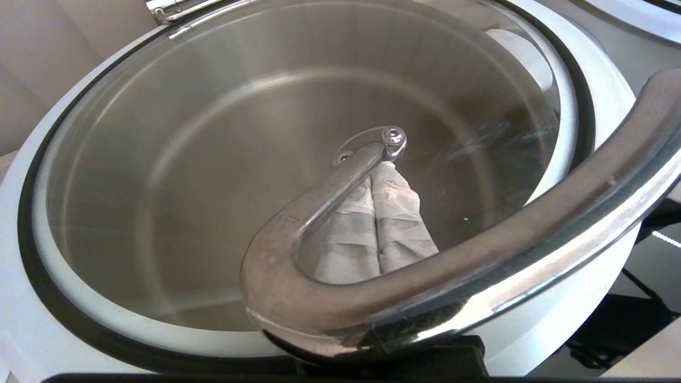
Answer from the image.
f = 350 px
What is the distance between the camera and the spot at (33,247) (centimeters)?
16.6
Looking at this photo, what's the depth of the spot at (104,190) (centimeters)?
23.5
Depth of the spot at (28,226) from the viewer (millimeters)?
175
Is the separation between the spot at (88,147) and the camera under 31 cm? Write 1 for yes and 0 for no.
1
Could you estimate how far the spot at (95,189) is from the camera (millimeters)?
230
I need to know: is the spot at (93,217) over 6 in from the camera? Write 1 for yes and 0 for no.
1
